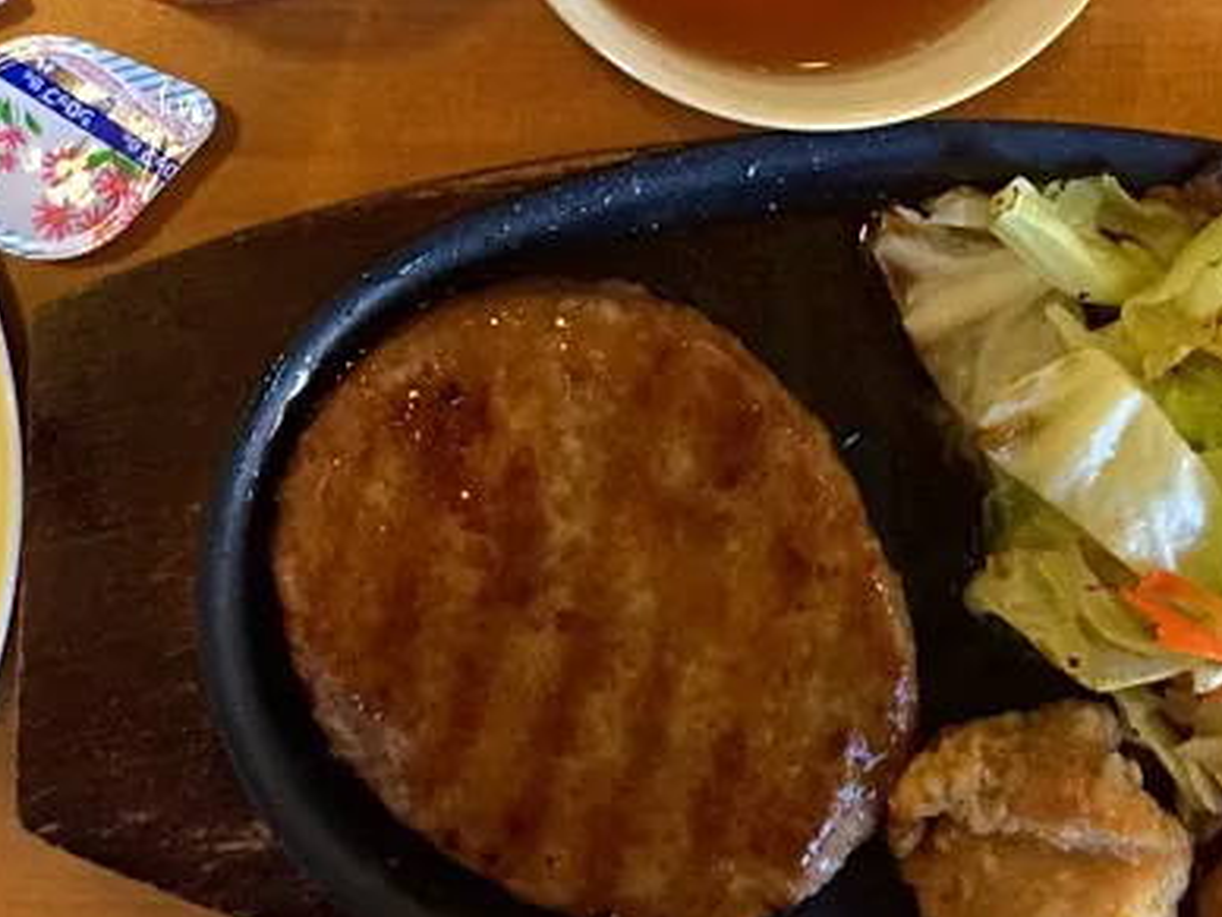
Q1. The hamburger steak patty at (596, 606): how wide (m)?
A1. Roughly 0.109m

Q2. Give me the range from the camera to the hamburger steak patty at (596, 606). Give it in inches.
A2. Roughly 16.5in

